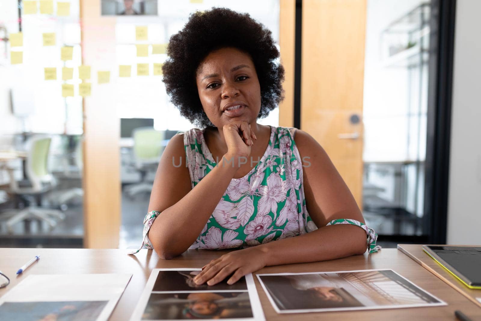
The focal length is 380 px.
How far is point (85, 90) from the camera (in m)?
2.686
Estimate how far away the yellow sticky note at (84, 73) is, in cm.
267.4
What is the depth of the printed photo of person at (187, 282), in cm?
79.3
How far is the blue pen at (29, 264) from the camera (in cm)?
91.6
